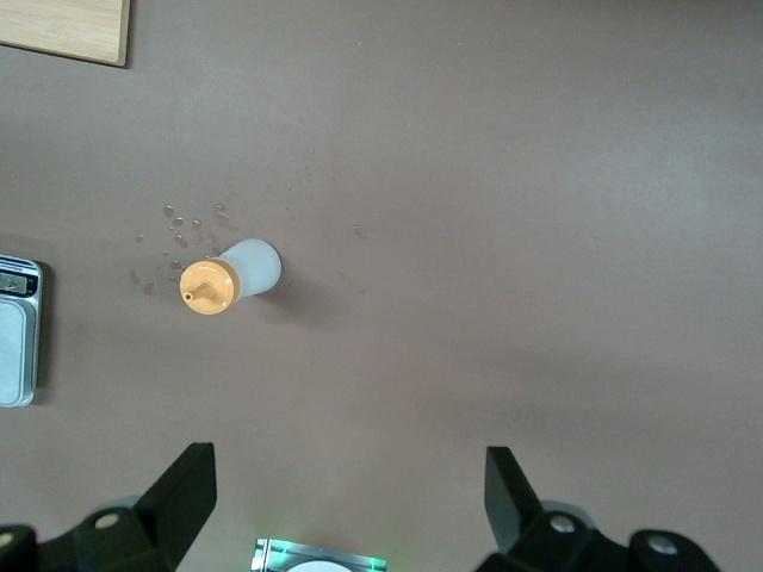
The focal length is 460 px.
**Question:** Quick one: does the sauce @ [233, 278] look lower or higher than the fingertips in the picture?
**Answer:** higher

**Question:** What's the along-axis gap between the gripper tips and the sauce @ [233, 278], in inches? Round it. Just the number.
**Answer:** 11

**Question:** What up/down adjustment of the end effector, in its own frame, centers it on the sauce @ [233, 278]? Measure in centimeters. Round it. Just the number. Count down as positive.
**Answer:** -4

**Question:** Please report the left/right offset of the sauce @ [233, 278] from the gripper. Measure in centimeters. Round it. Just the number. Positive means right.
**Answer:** -13

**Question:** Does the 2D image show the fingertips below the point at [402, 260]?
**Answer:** yes

